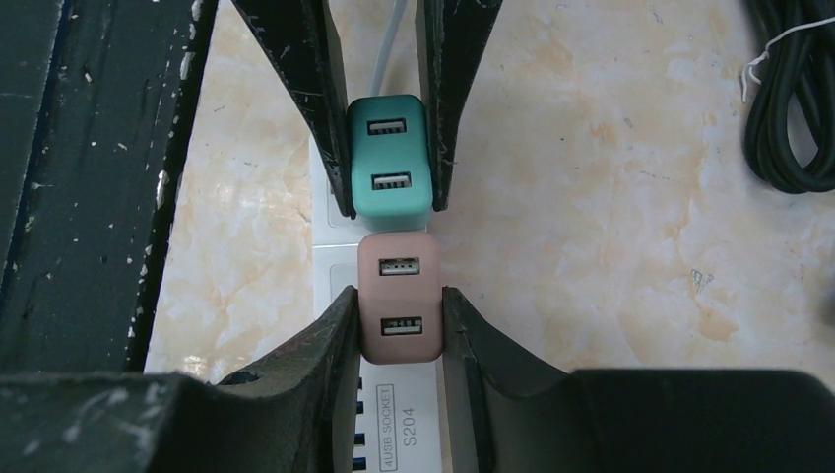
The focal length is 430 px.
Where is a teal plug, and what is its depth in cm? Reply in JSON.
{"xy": [390, 153], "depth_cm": 13.4}
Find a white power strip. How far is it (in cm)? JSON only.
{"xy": [398, 421], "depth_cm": 19.8}
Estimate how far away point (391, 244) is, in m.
0.129
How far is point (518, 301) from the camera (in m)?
0.211
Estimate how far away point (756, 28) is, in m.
0.226
